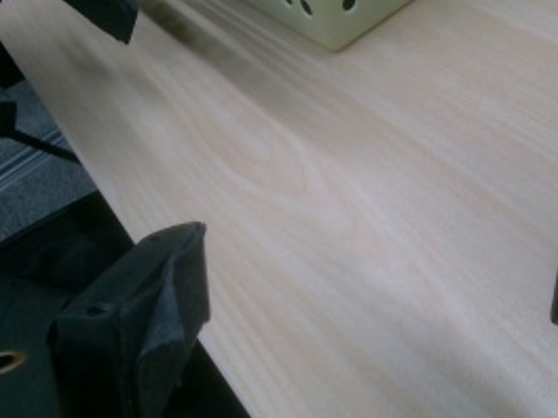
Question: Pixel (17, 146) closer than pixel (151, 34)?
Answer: no

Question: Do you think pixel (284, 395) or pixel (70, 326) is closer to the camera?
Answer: pixel (70, 326)

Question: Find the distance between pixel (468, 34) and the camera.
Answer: 20.5 centimetres

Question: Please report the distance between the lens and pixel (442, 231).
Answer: 15.6 centimetres

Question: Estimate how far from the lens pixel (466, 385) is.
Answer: 12.7 centimetres

